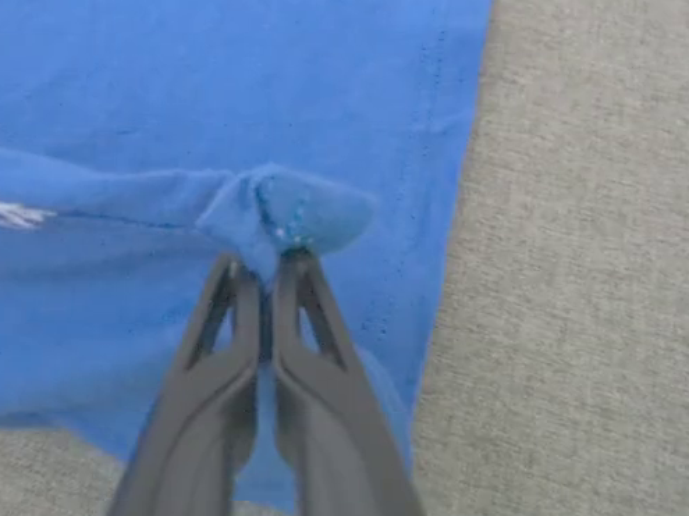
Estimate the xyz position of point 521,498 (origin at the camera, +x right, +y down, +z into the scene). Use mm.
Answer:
(43, 60, 185)

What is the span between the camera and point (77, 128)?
204 mm

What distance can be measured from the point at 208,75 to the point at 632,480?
16.5 centimetres

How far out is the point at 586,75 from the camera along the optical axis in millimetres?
226

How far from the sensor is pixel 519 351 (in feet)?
0.64

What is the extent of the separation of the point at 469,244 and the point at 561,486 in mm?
66

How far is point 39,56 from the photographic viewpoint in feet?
0.69

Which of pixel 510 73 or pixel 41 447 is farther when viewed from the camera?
pixel 510 73

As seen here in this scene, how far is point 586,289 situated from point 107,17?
173 millimetres

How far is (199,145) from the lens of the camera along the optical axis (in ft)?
0.67

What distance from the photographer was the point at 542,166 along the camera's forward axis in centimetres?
21.3

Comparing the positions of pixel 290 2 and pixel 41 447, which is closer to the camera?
pixel 41 447

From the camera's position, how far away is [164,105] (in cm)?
20.9

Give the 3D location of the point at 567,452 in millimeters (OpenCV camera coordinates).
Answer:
(56, 49, 189)

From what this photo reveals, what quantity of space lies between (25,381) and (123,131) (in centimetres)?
8.0

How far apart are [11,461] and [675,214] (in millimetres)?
199

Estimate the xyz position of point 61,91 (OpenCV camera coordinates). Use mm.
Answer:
(-91, -53, 208)

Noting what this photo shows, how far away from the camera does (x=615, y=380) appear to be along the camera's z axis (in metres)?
0.20

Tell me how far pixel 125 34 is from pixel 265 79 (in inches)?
2.00

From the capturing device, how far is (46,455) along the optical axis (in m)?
0.18
